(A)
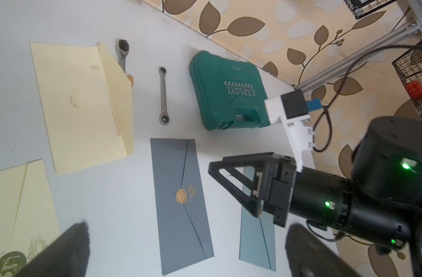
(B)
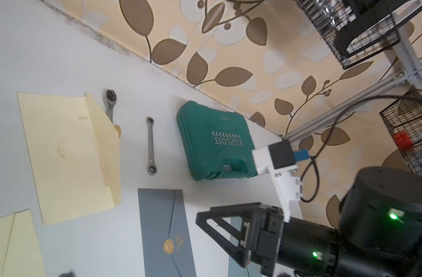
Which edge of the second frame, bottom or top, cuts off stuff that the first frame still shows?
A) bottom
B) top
A

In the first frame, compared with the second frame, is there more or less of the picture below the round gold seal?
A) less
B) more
B

